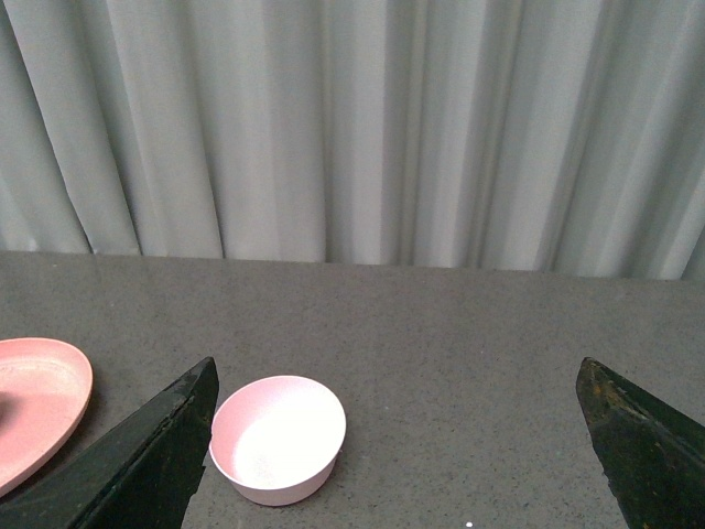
**Relative to the camera, is pixel (79, 272) nearer than pixel (72, 317)?**
No

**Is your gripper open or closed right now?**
Open

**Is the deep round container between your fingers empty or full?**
Empty

**between pixel (391, 227) and the bowl near (277, 438) which is further from camera**
Pixel (391, 227)

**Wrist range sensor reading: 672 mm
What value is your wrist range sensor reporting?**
My wrist range sensor is reporting 672 mm.

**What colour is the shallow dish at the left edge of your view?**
Pink

